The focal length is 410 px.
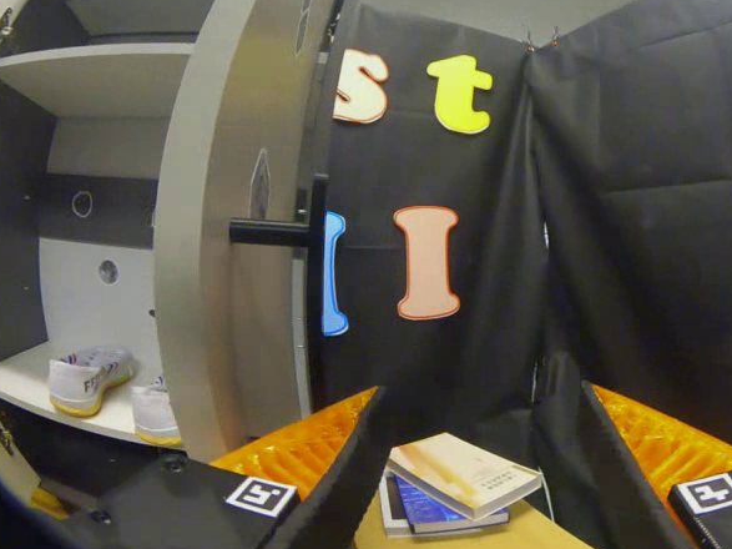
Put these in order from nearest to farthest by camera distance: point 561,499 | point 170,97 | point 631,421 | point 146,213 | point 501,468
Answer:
point 631,421 < point 170,97 < point 146,213 < point 501,468 < point 561,499

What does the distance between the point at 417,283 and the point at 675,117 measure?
0.76 meters

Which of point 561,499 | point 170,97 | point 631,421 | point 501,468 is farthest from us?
point 561,499

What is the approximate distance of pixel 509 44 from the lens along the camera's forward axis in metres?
0.98

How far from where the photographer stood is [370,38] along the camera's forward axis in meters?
0.93

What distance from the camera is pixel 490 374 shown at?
105.6 centimetres

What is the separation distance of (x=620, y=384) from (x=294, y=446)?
0.91 metres

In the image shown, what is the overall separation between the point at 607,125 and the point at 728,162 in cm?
33.0

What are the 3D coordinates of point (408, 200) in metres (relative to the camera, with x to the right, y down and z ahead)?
(0.106, -0.214, 1.002)

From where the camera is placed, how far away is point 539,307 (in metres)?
1.01

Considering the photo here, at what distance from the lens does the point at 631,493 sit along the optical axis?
7.1 cm

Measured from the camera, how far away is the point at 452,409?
108.0 centimetres

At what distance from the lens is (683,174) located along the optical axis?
53.4 cm

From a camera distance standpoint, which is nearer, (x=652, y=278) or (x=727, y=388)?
(x=727, y=388)

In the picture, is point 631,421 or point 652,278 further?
point 652,278

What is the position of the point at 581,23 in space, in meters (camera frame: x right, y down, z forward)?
(0.630, -0.910, 0.887)

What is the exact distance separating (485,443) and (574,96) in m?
1.15

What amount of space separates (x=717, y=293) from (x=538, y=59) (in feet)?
2.99

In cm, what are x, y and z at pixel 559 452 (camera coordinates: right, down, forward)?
(49.9, 60.3, 94.5)

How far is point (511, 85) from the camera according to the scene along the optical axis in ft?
3.27

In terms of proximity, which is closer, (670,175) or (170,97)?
(170,97)

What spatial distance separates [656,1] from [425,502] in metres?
1.28

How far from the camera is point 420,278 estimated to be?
103.1cm
